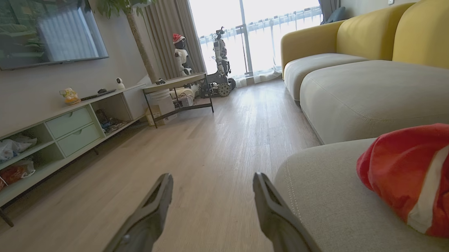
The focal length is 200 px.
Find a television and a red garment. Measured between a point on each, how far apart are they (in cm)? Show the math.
Television: at (40, 32), depth ≈ 170.4 cm
Red garment: at (416, 163), depth ≈ 22.3 cm
Offset across the image ≈ 198.3 cm
Depth offset = 170.4 − 22.3 = 148.1 cm
Straight-line distance = √(offset across the image² + depth offset²) = √(198.3² + 148.1²) = 247.5 cm
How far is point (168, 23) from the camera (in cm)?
346.8
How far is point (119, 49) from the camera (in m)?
2.709
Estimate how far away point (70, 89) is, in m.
1.876
